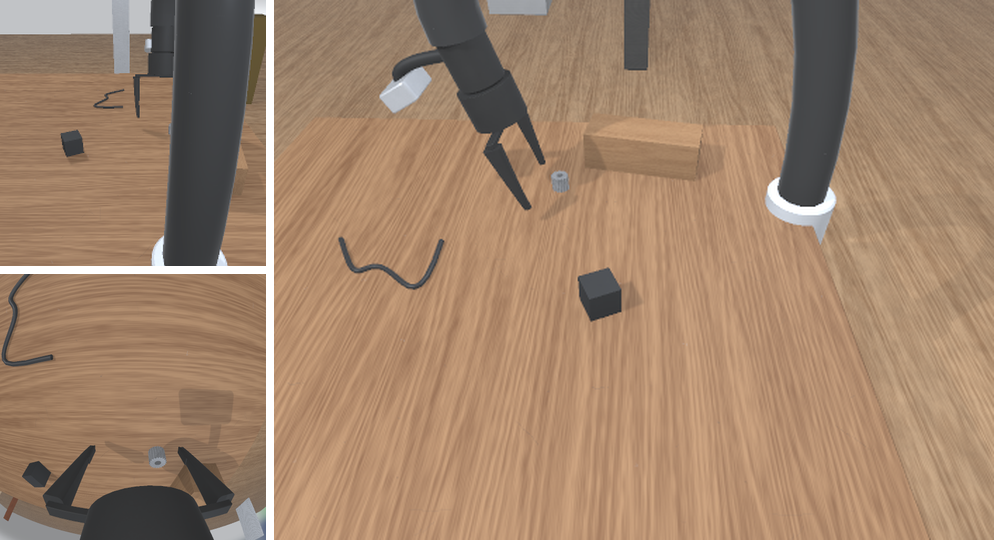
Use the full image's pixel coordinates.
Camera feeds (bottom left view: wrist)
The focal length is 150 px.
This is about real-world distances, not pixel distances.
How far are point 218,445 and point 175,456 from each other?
0.073 meters

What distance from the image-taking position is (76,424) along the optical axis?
178 mm

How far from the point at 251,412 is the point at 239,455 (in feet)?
0.316

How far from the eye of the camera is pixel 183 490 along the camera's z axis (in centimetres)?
19.5

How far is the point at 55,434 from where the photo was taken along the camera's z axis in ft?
0.618

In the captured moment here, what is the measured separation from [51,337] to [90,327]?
0.045 metres

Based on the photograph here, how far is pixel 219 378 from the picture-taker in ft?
0.481

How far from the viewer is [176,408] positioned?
16.6cm

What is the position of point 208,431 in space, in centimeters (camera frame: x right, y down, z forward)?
(10.5, 3.4, 18.4)

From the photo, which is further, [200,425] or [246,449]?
[246,449]

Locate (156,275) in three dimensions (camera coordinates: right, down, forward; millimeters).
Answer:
(23, -122, 98)

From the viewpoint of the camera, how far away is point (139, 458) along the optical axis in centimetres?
20.7

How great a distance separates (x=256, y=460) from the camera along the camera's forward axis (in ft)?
3.973

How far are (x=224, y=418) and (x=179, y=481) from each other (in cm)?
12.5

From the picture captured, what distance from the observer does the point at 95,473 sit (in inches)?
9.05

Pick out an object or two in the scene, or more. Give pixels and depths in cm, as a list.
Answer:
- block (36, 474): 20.4 cm
- gear (156, 456): 17.8 cm
